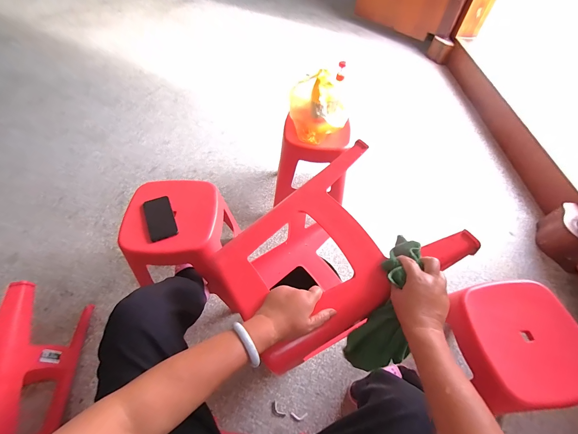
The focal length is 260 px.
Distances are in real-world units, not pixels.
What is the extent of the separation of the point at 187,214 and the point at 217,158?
0.888 m

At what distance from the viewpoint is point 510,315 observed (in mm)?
707

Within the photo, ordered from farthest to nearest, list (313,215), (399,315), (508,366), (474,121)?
1. (474,121)
2. (508,366)
3. (313,215)
4. (399,315)

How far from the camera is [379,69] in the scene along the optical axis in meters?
2.171

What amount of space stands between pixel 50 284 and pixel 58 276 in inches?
1.58

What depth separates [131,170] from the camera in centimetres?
151.9

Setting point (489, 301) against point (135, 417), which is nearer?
point (135, 417)

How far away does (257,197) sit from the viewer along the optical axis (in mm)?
1490

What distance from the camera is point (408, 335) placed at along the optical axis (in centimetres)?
41.7

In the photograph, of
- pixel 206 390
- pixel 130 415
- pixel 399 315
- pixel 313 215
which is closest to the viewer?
pixel 130 415

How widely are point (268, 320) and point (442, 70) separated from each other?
2.603 m

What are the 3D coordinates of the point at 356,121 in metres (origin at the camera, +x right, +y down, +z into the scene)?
(0.467, -0.658, 1.819)

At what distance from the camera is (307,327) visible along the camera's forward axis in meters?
0.457

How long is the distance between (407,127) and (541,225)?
3.241 feet

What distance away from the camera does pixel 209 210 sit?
850 mm

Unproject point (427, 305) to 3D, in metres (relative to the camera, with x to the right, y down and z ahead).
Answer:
(0.221, 0.140, 0.420)

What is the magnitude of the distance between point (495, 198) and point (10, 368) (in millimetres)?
2237

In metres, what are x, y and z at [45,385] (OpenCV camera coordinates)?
(-0.877, 0.606, 0.949)

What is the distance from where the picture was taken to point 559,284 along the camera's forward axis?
4.223 feet

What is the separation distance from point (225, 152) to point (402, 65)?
1675 millimetres

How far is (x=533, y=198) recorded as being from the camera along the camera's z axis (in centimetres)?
151.9

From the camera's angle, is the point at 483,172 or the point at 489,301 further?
the point at 483,172

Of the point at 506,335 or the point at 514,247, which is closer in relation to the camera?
the point at 506,335
